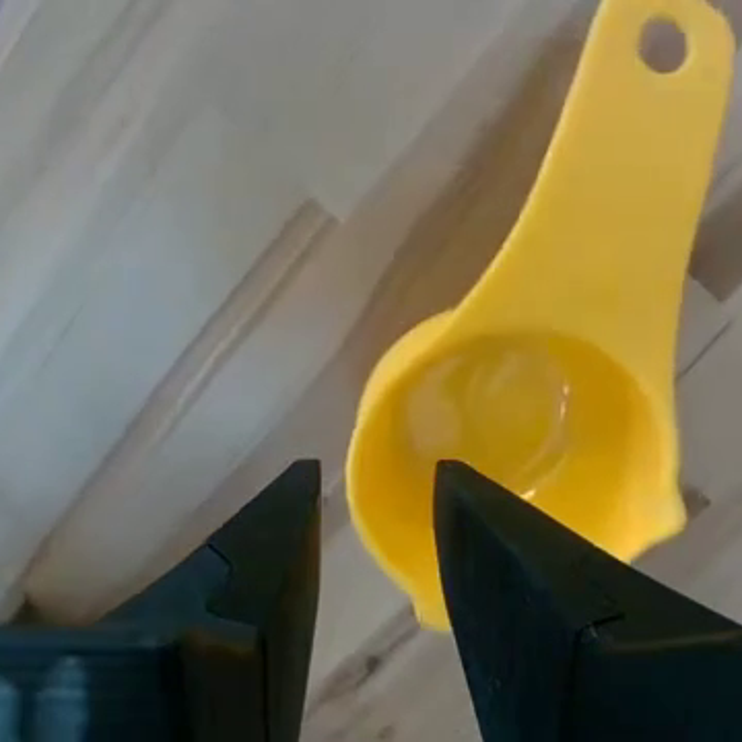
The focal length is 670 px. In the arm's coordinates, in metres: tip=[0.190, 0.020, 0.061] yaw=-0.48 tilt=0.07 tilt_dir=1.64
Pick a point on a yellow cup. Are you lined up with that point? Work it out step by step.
Yellow cup: pixel (518, 446)
Spot straight below the gripper: (379, 408)
Error right in the image ≈ 0.038 m
Error up in the image ≈ -0.019 m
Image right, in the arm's axes = (cos(yaw), sin(yaw)) = (cos(-0.48), sin(-0.48)) = (0.887, -0.462)
Image up, in the arm's axes = (-sin(yaw), cos(yaw)) = (0.462, 0.887)
Move = error right · image right + error up · image up = 0.038 · (0.887, -0.462) + (-0.019) · (0.462, 0.887) = (0.025, -0.034) m
Goal = tip + move = (0.190, 0.020) + (0.025, -0.034) = (0.215, -0.014) m
Length of the move = √(0.025² + (-0.034)²) = 0.042 m
Lined up (within 0.02 m)? 0.042 ≥ 0.02, so no
